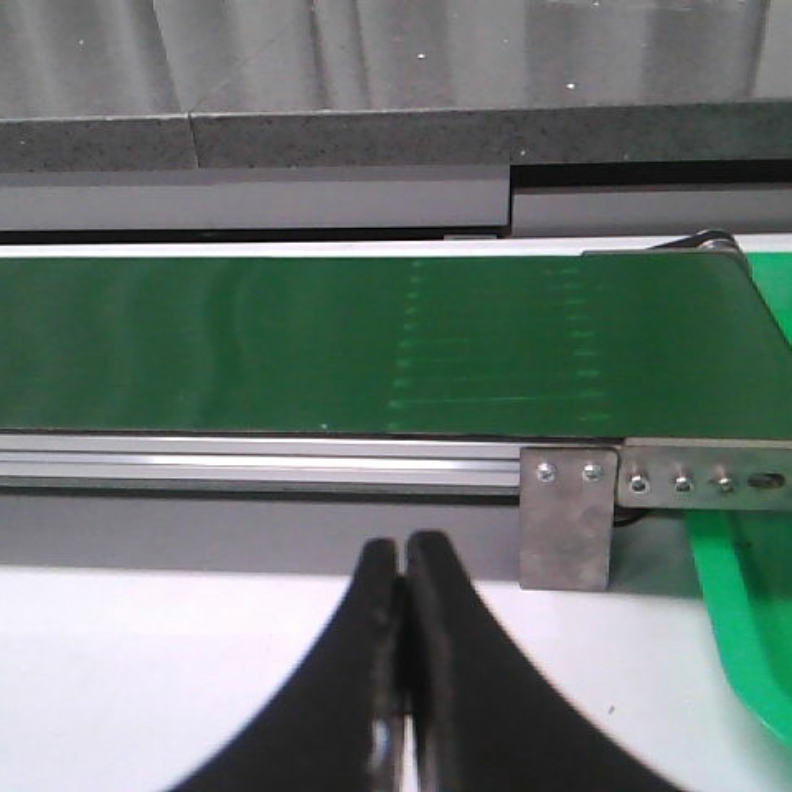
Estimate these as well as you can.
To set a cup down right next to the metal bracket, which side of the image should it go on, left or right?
Right.

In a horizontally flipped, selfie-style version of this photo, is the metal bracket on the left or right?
Left.

